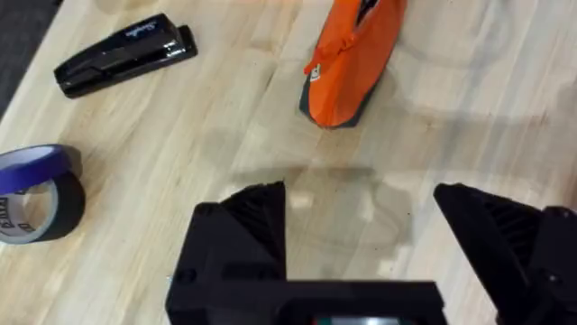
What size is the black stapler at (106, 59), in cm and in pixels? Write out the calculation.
True span ≈ 17.5 cm
Edge pixels: (55, 78), (189, 30)
Span in the image = √((189 - 55)² + (78 - 30)²) = 142 px
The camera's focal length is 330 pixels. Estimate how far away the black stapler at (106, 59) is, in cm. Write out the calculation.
Depth = focal length × true span / span in the image = 330 × 17.5 / 142 = 40.7 cm
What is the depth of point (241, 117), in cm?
42.6
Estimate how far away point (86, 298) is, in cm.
40.9
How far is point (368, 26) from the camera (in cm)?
33.1
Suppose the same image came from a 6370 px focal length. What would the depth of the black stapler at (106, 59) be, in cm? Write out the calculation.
Depth = focal length × true span / span in the image = 6370 × 17.5 / 142 = 785.0 cm
